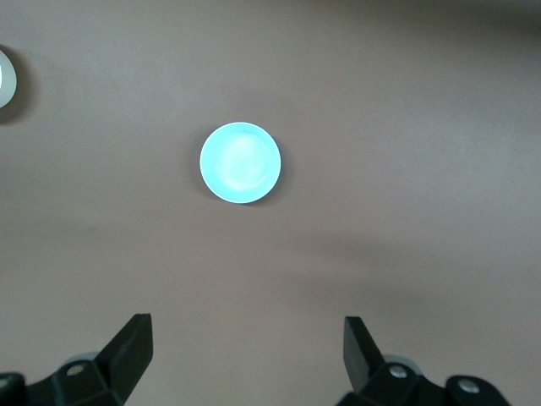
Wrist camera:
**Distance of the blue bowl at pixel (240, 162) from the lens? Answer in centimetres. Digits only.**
52.4

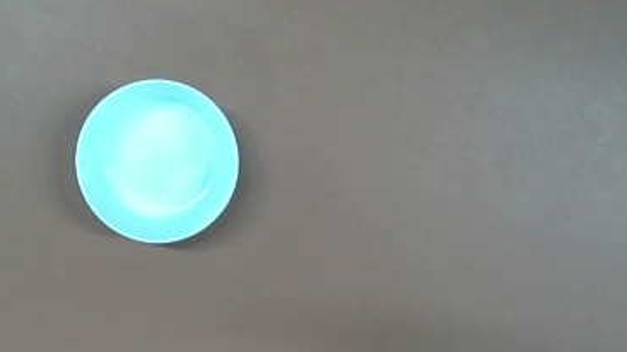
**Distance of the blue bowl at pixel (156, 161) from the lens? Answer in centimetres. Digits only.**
52.4

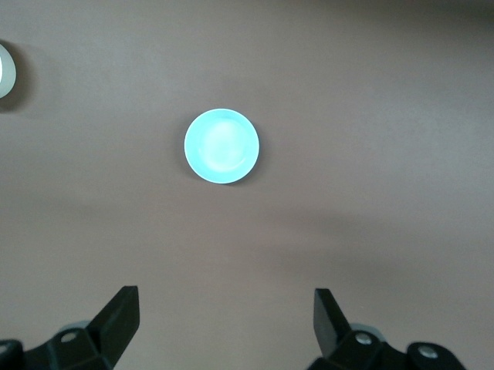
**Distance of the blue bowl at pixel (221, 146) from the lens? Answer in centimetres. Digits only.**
51.8

